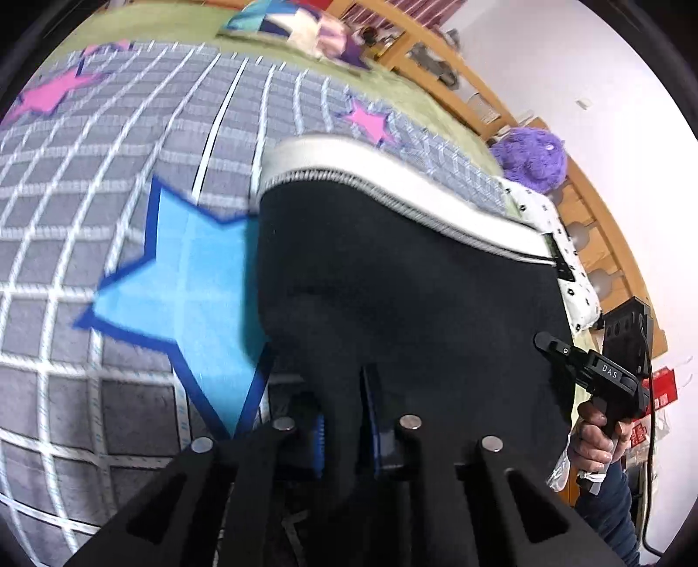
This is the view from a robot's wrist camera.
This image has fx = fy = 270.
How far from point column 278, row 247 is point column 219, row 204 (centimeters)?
7.0
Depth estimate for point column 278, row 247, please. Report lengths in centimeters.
12.5
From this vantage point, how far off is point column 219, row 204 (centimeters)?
15.5
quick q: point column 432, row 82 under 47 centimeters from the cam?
no
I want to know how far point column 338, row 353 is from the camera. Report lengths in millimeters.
113
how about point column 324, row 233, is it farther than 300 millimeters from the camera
no
